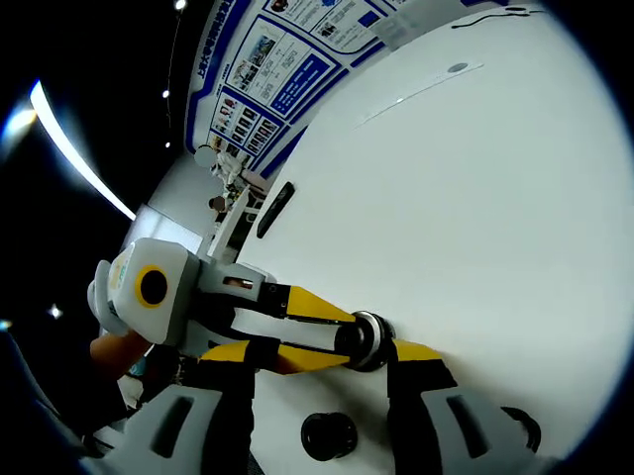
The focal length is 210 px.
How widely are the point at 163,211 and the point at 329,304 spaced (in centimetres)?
446.0

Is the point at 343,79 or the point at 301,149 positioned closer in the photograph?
the point at 301,149

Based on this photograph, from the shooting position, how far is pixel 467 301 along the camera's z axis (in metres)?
0.098

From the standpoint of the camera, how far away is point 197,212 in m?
3.575

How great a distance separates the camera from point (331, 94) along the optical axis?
5.947 feet

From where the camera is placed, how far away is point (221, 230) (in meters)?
2.178

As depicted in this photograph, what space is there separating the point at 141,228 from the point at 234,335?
14.747ft

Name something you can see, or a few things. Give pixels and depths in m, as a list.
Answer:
- small metal wheel (367, 339): 0.121 m

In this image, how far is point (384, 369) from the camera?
0.389 feet

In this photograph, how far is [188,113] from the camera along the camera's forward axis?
240.7cm

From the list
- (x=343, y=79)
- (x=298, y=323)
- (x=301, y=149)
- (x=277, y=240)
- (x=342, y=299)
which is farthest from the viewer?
(x=343, y=79)

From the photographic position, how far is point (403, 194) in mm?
185

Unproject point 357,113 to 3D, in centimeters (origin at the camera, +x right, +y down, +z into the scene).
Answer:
(8.5, -31.2, 42.0)

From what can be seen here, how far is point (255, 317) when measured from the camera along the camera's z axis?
1.053 ft

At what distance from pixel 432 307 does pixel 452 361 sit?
0.038m

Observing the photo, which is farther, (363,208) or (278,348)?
(363,208)

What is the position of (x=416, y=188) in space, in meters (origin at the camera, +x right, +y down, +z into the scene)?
(0.087, -0.052, 0.173)

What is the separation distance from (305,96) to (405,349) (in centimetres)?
250.7
